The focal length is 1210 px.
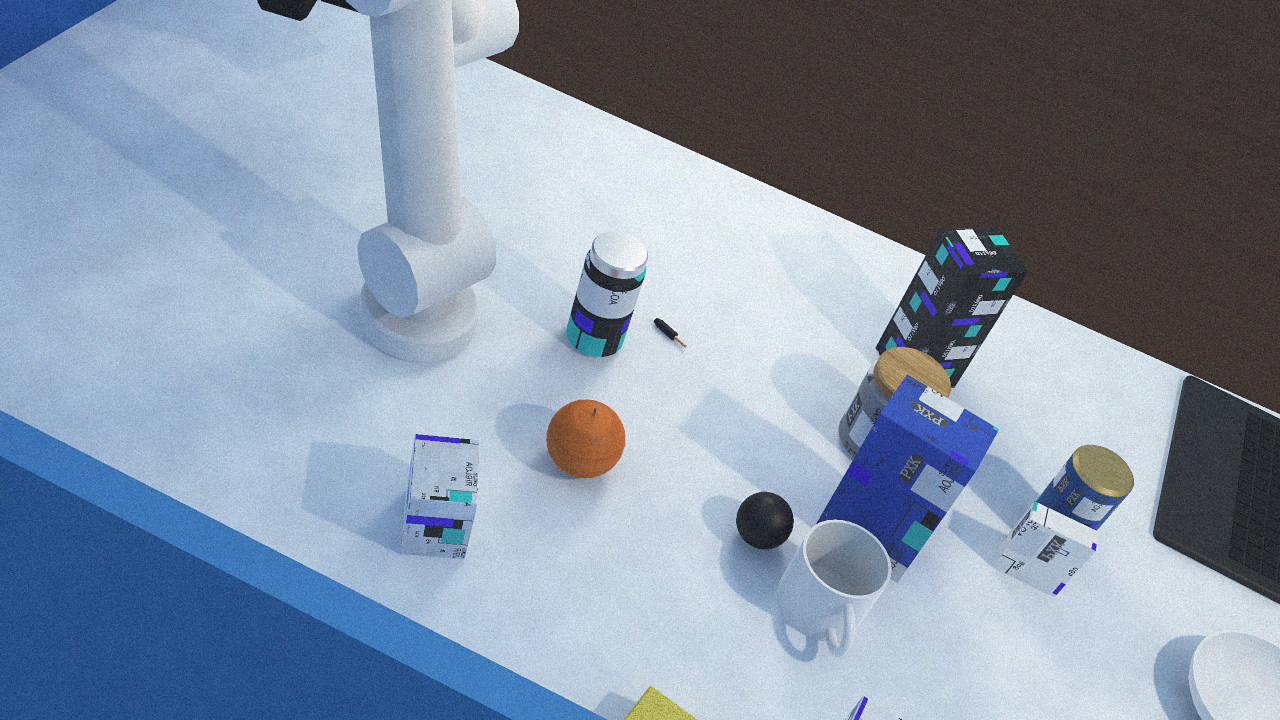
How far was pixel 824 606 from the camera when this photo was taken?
1110 millimetres

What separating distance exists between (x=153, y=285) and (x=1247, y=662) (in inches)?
46.75

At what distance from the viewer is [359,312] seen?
1.28 m

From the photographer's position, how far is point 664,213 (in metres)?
1.53

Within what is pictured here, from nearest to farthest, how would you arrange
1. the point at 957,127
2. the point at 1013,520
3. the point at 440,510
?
1. the point at 440,510
2. the point at 1013,520
3. the point at 957,127

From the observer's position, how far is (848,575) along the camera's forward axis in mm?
1192

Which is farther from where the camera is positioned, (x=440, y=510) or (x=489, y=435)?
(x=489, y=435)

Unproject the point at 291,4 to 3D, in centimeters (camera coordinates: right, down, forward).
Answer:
(-35.9, -36.6, 124.5)

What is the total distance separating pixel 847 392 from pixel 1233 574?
0.46m

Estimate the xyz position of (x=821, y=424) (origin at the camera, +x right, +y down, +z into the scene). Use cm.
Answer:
(20.2, 7.2, 134.2)

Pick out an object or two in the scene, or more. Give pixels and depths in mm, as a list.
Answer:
- jar (607, 294): 1256 mm
- ball (764, 520): 1165 mm

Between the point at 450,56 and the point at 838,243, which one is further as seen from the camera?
the point at 838,243

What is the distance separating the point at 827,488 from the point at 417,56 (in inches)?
23.76

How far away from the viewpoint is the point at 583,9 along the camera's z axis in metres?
3.11

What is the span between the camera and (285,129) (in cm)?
147.0

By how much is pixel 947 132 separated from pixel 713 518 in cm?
216.8

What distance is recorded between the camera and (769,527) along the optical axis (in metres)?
1.17

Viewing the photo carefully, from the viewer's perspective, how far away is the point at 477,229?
48.14 inches
